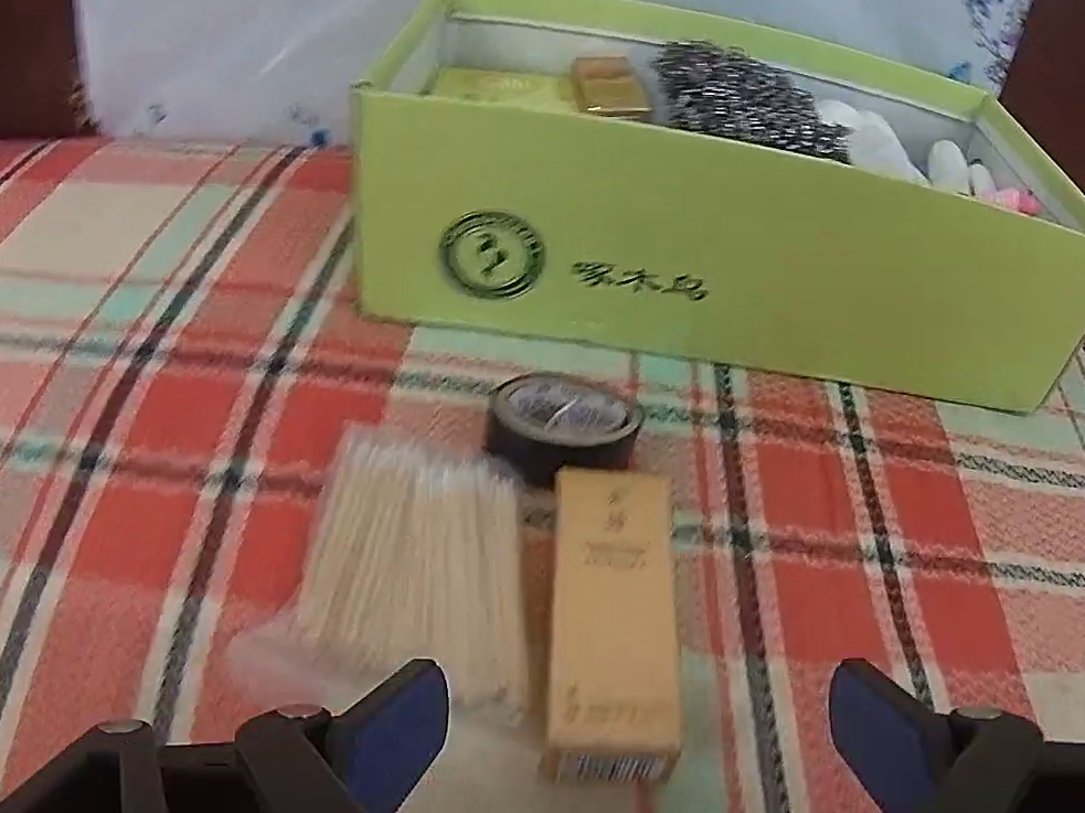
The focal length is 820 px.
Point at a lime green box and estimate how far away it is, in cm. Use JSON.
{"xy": [497, 216], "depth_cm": 25.2}
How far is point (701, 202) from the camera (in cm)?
25.0
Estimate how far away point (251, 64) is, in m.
0.344
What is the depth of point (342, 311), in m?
0.281
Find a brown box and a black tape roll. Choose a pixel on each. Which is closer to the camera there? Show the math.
Brown box: pixel (614, 719), depth ~ 17.7 cm
Black tape roll: pixel (546, 420), depth ~ 23.8 cm
Depths: 17.7 < 23.8
Closer: brown box
